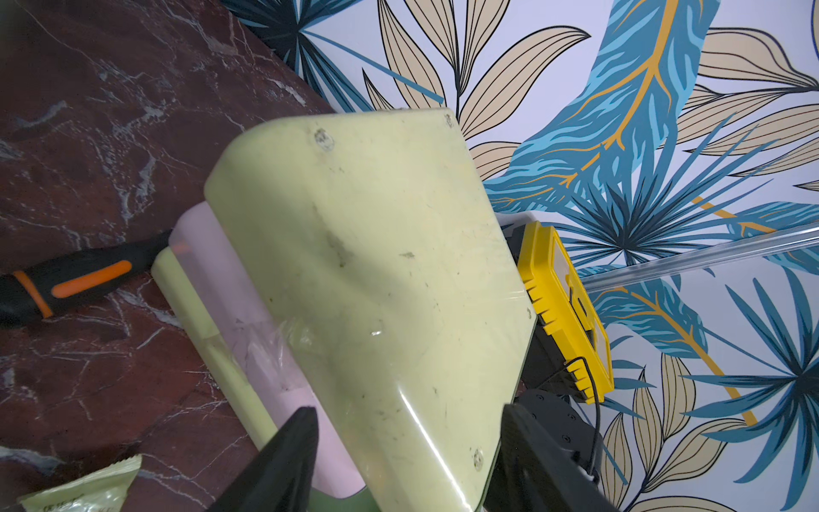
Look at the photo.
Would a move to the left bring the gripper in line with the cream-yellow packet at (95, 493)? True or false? True
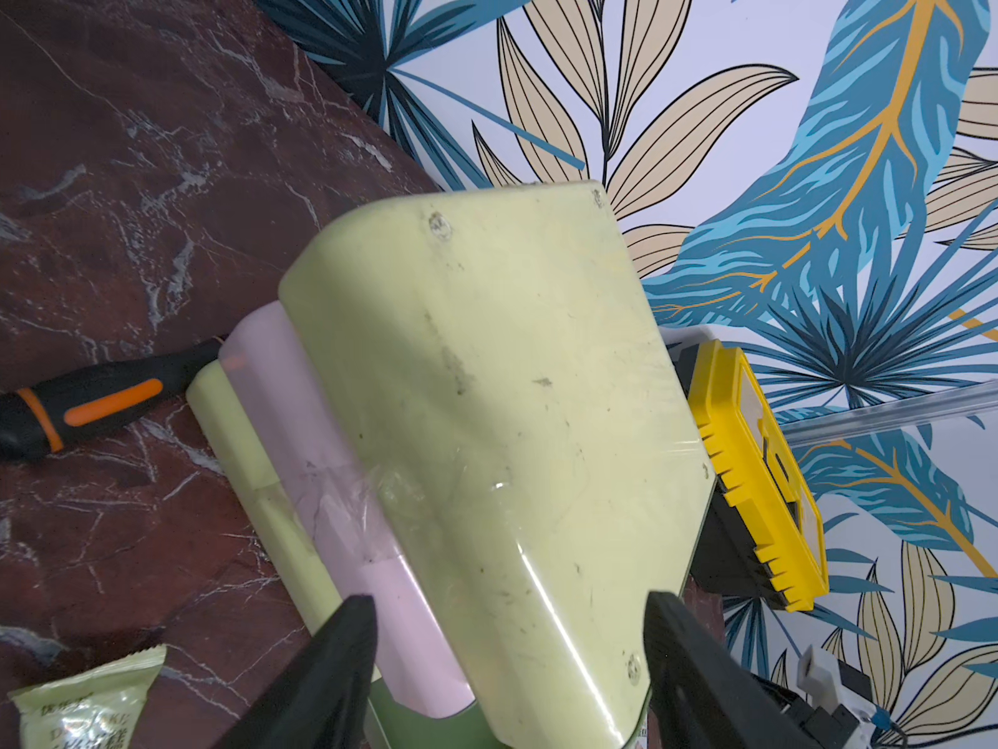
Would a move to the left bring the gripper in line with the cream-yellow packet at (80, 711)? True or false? True
